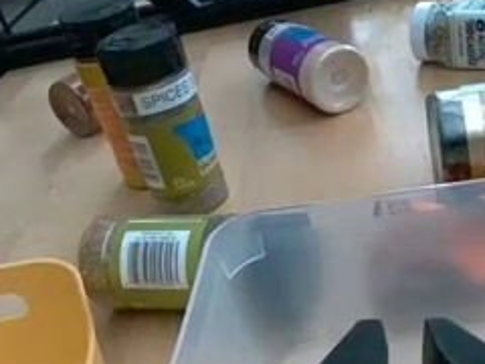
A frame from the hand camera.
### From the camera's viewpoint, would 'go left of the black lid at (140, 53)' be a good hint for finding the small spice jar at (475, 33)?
no

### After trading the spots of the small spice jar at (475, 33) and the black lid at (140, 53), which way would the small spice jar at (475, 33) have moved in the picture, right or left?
left

